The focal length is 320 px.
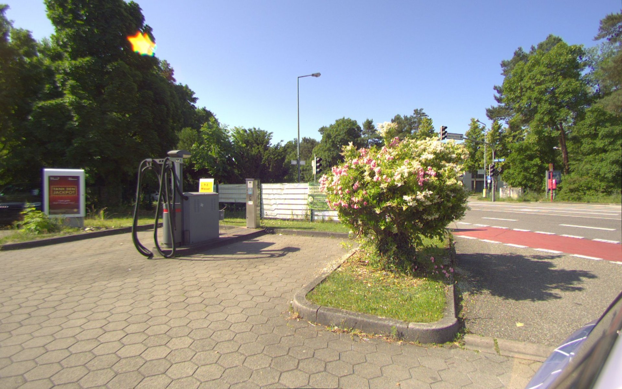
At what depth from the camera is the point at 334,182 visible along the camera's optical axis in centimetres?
505

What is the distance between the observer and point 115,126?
13360 mm

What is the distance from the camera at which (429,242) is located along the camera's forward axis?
750 cm

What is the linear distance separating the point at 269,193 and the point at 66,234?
6950mm

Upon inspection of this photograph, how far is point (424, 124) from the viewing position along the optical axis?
56.3 metres

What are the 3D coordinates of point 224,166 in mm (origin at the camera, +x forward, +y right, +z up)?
(17850, -4587, 1292)

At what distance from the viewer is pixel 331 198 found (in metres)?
5.01

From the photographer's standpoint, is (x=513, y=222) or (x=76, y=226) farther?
(x=513, y=222)

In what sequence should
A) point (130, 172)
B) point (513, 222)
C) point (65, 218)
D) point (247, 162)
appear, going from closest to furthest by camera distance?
point (65, 218), point (513, 222), point (247, 162), point (130, 172)

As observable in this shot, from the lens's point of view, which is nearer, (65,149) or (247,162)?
(65,149)

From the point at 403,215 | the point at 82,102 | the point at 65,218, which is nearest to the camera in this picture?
the point at 403,215

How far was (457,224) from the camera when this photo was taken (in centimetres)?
1143

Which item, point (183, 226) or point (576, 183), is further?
point (576, 183)

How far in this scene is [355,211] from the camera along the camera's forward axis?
5.47 meters

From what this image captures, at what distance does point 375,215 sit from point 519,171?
3548 cm

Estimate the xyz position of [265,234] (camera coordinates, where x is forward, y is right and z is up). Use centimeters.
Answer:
(911, -118, -120)

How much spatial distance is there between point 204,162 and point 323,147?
56.5 meters

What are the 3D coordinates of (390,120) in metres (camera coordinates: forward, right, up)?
(5.21, 1.35, 1.09)

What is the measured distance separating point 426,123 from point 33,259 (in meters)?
57.7

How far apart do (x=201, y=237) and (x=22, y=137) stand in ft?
39.6

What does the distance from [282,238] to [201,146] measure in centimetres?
1251

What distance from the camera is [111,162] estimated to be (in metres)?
14.1

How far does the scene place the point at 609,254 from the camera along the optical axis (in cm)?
668
